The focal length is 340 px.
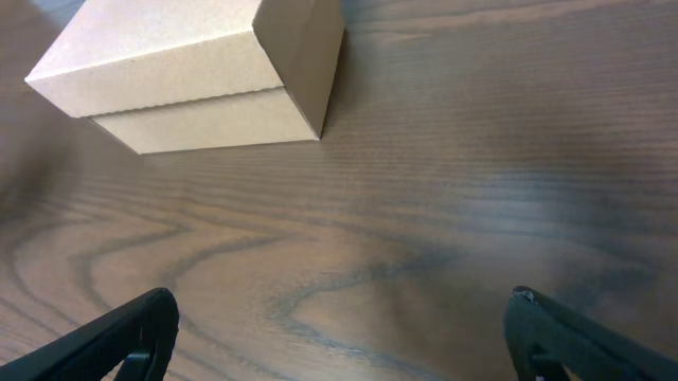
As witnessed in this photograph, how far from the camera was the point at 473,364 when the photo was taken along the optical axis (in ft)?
0.521

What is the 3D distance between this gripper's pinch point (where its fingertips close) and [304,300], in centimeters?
11.3

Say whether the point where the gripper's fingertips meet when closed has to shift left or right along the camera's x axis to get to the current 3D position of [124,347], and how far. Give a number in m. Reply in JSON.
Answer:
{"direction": "left", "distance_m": 0.048}

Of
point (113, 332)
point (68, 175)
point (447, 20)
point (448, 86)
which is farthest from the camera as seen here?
point (68, 175)

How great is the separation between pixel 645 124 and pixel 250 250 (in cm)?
24.3

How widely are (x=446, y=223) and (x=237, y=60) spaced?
0.151m

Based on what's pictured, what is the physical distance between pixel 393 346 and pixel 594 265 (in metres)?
0.104

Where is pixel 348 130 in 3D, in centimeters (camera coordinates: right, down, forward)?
(0.9, -4.3, 25.4)

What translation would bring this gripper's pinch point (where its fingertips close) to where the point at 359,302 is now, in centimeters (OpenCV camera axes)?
(1.3, 2.8, 9.6)

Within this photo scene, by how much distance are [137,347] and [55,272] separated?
0.281m

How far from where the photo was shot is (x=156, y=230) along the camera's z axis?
0.270 m

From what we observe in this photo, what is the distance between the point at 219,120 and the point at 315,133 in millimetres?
71

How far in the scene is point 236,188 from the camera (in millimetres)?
263

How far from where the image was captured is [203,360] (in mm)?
205

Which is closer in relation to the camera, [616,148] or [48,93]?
[616,148]

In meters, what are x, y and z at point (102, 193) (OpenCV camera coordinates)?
(-0.217, 0.004, 0.317)

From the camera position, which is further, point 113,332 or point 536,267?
point 536,267

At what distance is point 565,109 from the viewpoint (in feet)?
0.671

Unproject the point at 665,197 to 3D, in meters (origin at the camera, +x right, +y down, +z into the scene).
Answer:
(0.160, 0.004, 0.166)

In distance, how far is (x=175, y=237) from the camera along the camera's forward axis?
26.0 cm

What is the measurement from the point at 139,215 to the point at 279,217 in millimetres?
134

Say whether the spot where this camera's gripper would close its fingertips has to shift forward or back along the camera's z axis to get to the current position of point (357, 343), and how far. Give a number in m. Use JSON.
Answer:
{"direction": "forward", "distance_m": 0.086}

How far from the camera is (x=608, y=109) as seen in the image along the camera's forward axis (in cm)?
19.6

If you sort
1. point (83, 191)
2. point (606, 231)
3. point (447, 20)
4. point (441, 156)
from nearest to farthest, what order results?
point (606, 231)
point (441, 156)
point (447, 20)
point (83, 191)

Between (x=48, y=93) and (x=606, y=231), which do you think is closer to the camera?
(x=606, y=231)

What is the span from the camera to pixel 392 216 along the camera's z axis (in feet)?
0.685

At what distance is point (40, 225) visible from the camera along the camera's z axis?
325 mm
